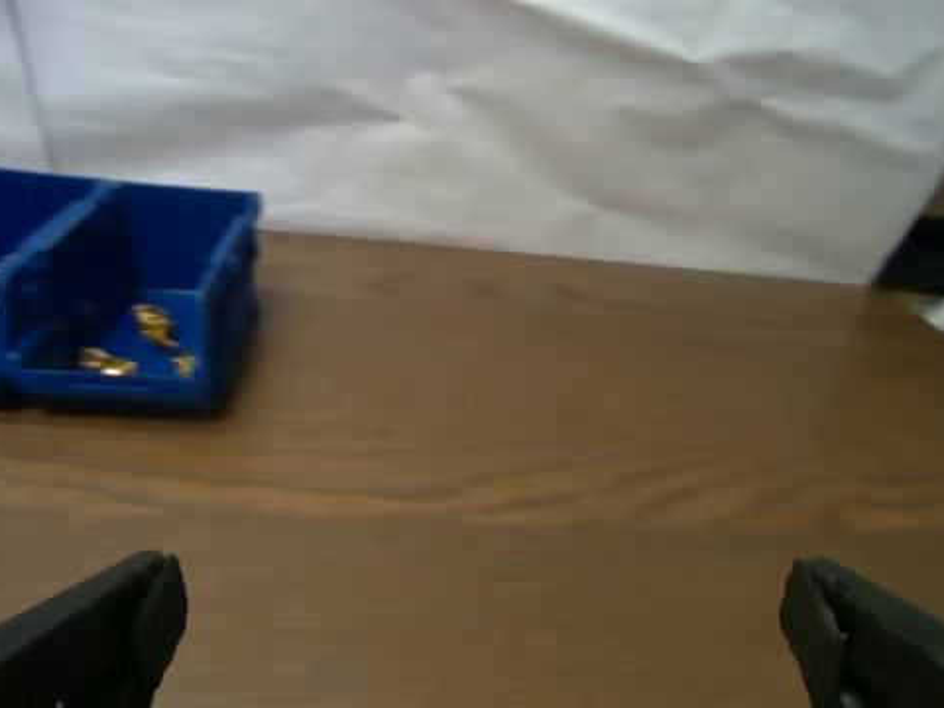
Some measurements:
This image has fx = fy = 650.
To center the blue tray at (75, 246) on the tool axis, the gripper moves 0.248 meters to the left and 0.045 meters down.
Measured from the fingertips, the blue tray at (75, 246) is 0.380 meters away.
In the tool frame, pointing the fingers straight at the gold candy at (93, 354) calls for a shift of 0.243 meters to the left and 0.106 meters down.
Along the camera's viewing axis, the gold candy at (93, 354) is 0.384 meters out.
